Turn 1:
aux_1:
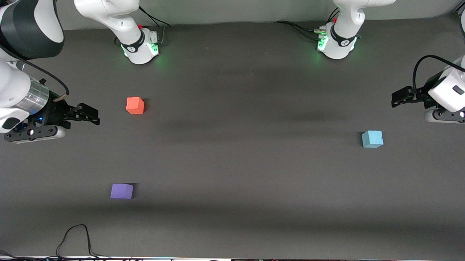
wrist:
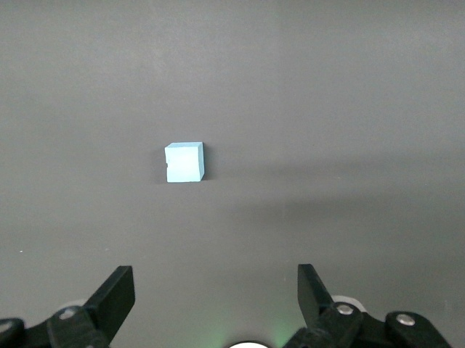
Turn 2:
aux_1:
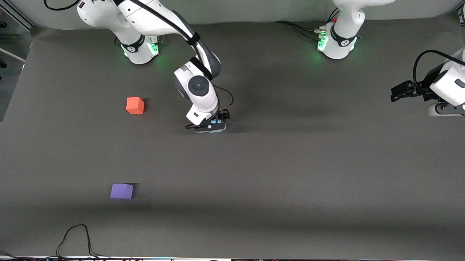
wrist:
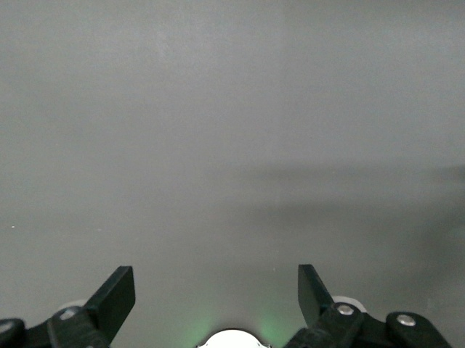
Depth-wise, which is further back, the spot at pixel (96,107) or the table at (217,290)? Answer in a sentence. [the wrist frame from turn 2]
I think the table at (217,290).

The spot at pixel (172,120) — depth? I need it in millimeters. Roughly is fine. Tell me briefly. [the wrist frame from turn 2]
Somewhere near 538 millimeters.

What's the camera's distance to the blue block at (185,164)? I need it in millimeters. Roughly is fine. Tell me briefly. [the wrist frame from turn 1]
Roughly 486 millimeters from the viewpoint.

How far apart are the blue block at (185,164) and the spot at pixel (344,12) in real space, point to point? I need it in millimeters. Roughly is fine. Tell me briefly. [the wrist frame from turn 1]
About 377 millimeters.

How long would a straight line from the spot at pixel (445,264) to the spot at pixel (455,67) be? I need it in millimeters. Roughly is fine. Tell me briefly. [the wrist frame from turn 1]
Approximately 399 millimeters.

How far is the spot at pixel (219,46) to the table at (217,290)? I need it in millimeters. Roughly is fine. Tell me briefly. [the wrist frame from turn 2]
Looks like 515 millimeters.

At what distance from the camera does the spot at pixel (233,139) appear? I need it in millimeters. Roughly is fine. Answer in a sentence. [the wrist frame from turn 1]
I'd estimate 536 millimeters.

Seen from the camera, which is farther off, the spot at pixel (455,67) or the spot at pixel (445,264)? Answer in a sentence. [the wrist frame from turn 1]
The spot at pixel (445,264) is further away.

